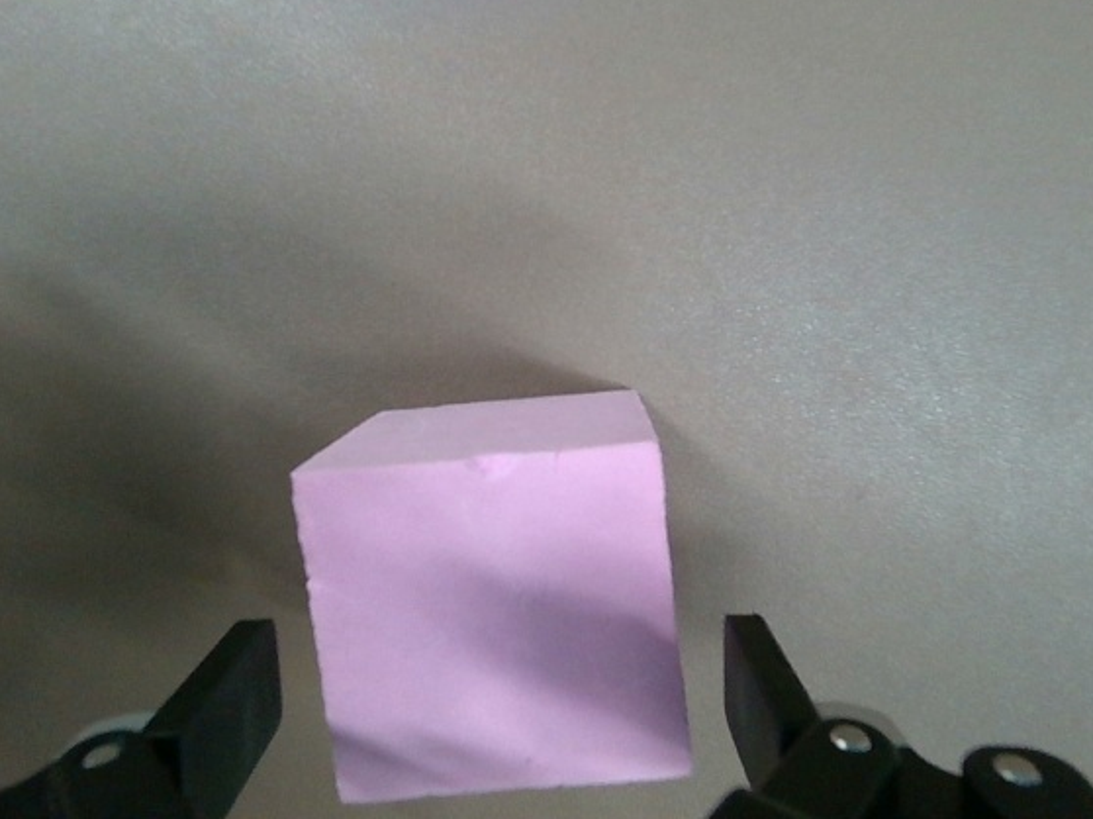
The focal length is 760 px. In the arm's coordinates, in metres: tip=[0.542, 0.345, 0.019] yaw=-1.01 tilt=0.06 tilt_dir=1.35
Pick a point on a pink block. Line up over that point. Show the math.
Pink block: pixel (490, 604)
Where the gripper would land: (503, 627)
Offset right in the picture ≈ 0.002 m
Offset up in the picture ≈ 0.021 m
Picture right, in the arm's axes = (cos(yaw), sin(yaw)) = (cos(-1.01), sin(-1.01)) = (0.532, -0.847)
Picture up, in the arm's axes = (-sin(yaw), cos(yaw)) = (0.847, 0.532)
Move = offset right × picture right + offset up × picture up = 0.002 × (0.532, -0.847) + 0.021 × (0.847, 0.532) = (0.019, 0.009) m
Target = tip + move = (0.542, 0.345) + (0.019, 0.009) = (0.561, 0.354) m
Distance to move = √(0.019² + 0.009²) = 0.021 m
Already lined up (within 0.02 m)? 0.021 ≥ 0.02, so no
